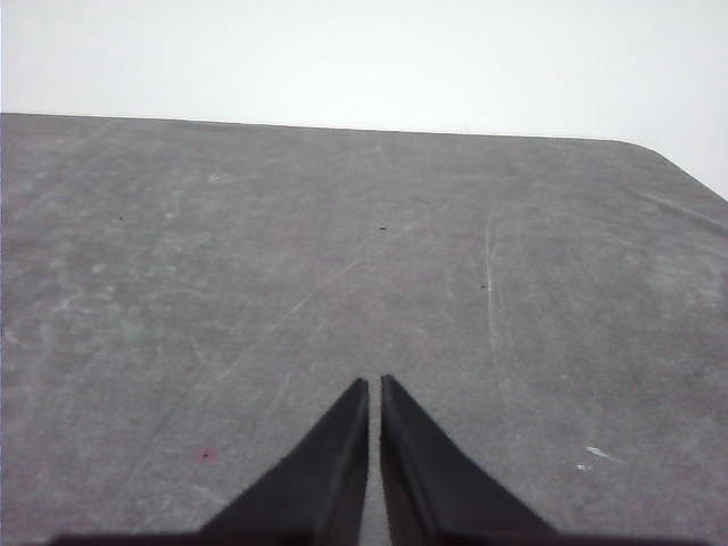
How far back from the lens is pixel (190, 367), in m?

0.296 m

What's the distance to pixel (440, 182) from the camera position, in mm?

558 mm

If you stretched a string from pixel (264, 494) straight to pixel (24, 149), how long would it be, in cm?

64.1 cm

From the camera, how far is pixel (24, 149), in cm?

57.1 cm

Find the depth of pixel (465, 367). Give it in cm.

31.0 cm

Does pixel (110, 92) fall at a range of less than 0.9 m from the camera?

Yes

